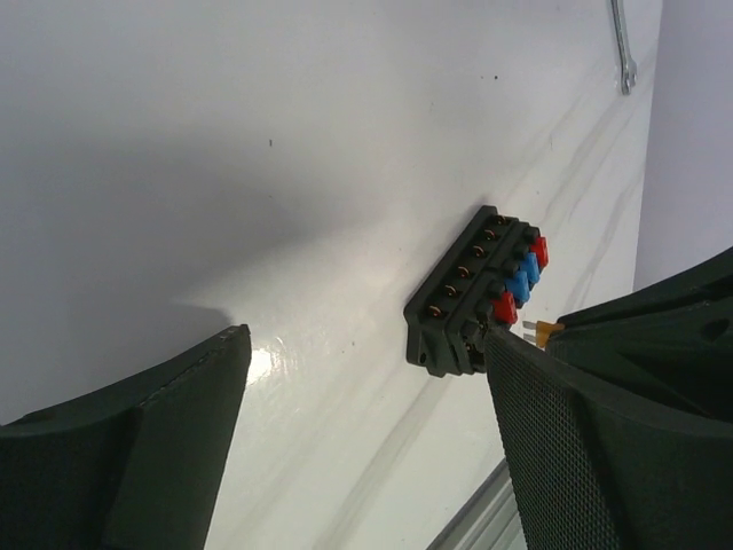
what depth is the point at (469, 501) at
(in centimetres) 32.3
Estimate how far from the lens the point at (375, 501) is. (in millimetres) 233
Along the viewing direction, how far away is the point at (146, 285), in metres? 0.129
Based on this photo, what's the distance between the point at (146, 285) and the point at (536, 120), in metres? 0.284
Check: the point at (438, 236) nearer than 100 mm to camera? nope
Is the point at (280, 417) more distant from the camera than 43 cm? nope
